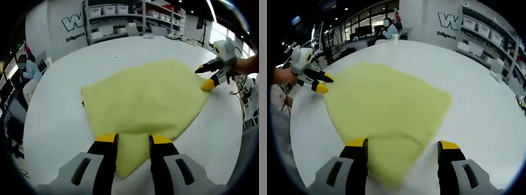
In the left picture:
<question>What's the depth of the point at 72,111 in this frame?</question>
<answer>About 160mm.</answer>
<question>Looking at this photo, is the point at 96,44 farther from the camera than the point at 88,146? True or false?</question>
<answer>true</answer>
<question>How much extra distance from the camera does the point at 178,86 have compared with the point at 151,122?</question>
<answer>by 64mm</answer>
<question>Determine whether the point at 167,50 is positioned at a distance of less than 1000mm from the camera. True or false?</question>
<answer>true</answer>
<question>Give the depth of the point at 111,87 relative to the camera.</question>
<answer>Close to 197mm.</answer>
